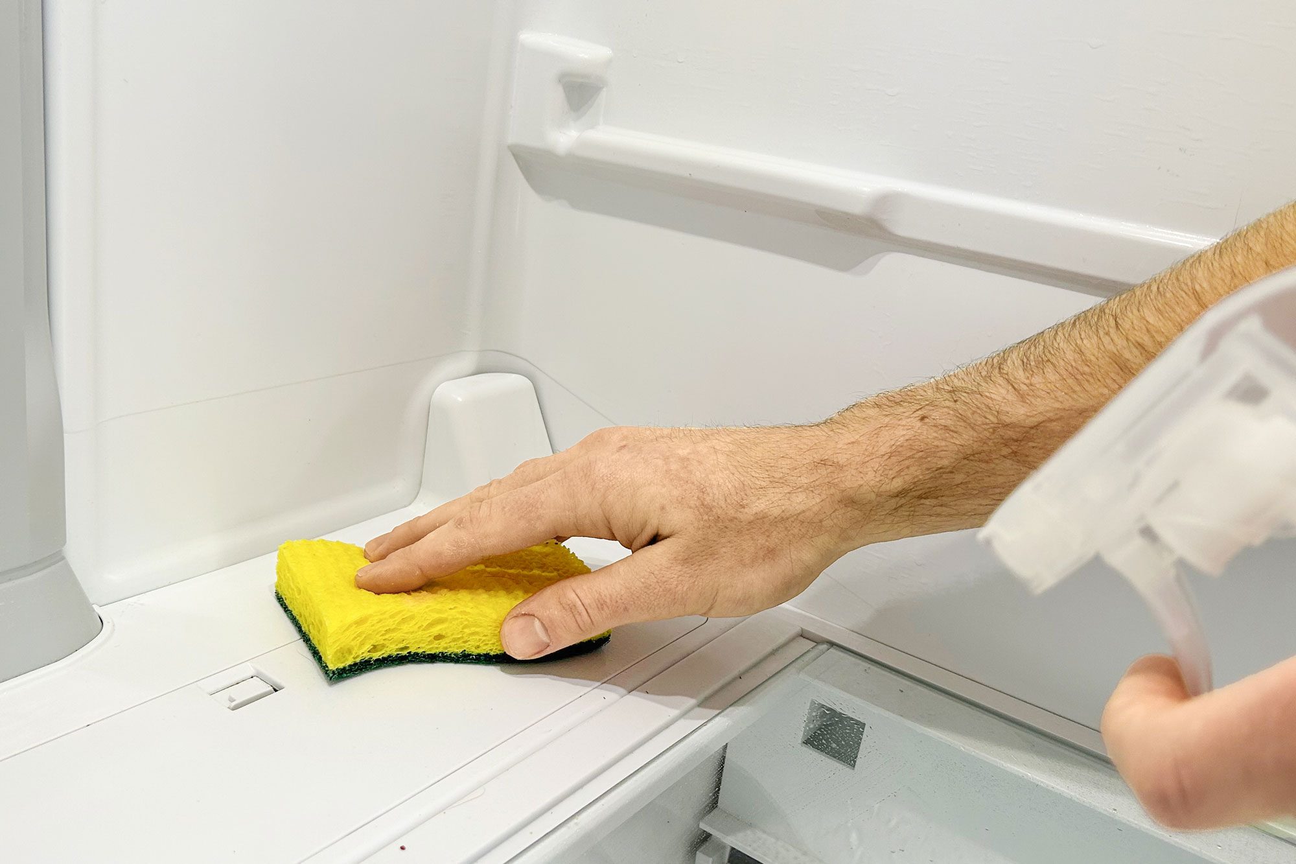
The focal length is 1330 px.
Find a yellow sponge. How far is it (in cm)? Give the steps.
Location: (412, 615)
Edge pixels: (285, 610), (606, 633)
Apparent span = sqrt((606 - 285)**2 + (633 - 610)**2) = 322 px
True span ~ 11.0 cm
Depth = focal length * true span / apparent span = 1330 * 11.0 / 322 = 45.4 cm
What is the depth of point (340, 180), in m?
0.512
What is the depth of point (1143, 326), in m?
0.421
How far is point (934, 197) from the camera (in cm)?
47.9
